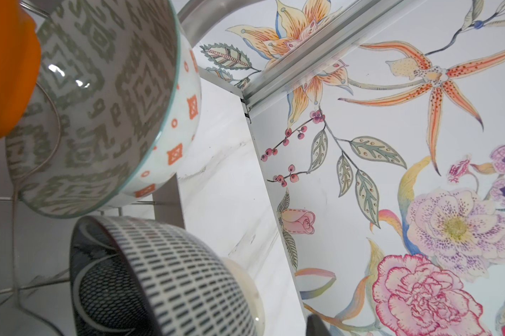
| shift to point the gripper at the grey-patterned bowl located at (x=99, y=101) | Left 0.114 meters, up 0.069 meters |
| the grey-patterned bowl located at (x=99, y=101) distance along gripper axis | 0.106 meters |
